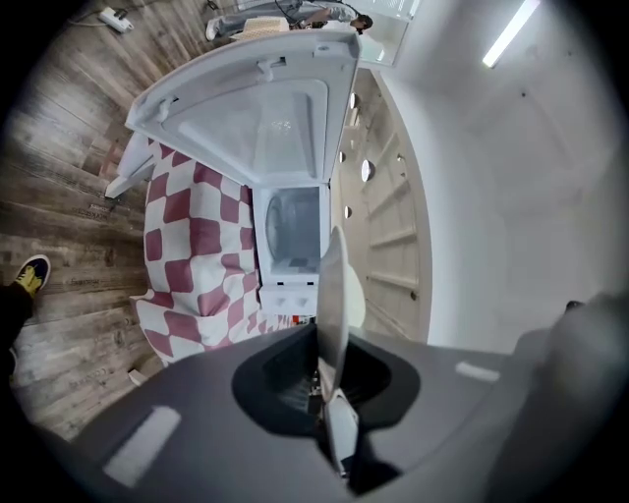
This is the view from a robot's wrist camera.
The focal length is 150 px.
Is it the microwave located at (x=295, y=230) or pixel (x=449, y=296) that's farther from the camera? pixel (x=449, y=296)
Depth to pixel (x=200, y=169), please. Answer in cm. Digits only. 23.9
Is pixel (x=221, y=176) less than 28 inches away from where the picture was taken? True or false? True.
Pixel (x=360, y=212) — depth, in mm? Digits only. 5574
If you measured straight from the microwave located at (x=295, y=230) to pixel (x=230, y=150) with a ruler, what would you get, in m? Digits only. 0.522
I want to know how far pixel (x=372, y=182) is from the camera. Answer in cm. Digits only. 493.2
